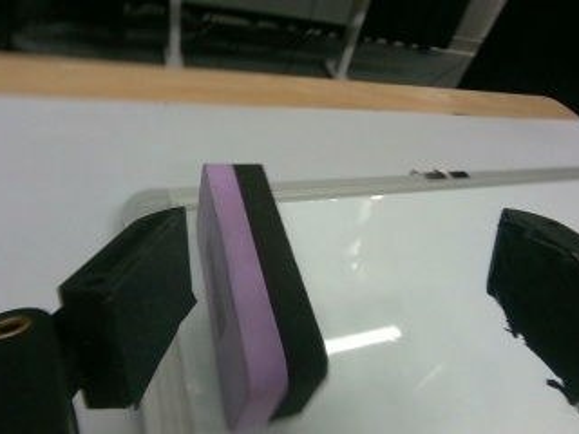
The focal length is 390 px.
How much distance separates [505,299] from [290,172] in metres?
0.209

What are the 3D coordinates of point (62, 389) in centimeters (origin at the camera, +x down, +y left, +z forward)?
(2.2, 2.8, 5.0)

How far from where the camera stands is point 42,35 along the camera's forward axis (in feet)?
4.934

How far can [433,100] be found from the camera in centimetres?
47.9

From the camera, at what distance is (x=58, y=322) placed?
0.215 feet

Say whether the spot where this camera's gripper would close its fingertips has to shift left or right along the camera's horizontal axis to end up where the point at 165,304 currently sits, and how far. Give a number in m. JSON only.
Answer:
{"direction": "left", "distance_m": 0.040}

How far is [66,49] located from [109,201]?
1570 mm

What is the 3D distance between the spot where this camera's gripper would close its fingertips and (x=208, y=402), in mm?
96

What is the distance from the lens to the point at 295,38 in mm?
2036

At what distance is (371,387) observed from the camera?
18.0 centimetres

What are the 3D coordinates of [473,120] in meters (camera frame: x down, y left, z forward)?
(-0.108, -0.205, 0.430)

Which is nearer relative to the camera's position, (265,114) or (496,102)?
(265,114)

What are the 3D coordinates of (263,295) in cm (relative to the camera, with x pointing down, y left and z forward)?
(2.8, 0.9, 13.8)

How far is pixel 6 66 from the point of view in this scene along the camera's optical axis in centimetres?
33.3

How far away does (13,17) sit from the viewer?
1427mm

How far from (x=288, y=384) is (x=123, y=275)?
7.3 cm

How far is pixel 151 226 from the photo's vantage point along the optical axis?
86 millimetres

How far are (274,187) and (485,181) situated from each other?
18.6 centimetres

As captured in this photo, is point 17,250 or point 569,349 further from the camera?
point 17,250

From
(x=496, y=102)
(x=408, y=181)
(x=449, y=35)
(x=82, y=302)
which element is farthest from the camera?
(x=449, y=35)

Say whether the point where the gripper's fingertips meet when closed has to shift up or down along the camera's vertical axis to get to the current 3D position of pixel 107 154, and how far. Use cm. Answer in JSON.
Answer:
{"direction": "up", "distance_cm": 4.8}

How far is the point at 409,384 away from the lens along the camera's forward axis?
0.185m

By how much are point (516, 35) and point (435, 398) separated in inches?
49.98

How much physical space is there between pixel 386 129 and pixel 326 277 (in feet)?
0.664

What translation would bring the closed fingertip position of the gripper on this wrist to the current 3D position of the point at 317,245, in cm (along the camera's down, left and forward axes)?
(0.9, -0.3, 12.0)

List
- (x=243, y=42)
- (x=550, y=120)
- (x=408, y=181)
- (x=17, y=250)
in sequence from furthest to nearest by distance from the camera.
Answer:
(x=243, y=42), (x=550, y=120), (x=408, y=181), (x=17, y=250)

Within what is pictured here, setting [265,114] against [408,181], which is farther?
[265,114]
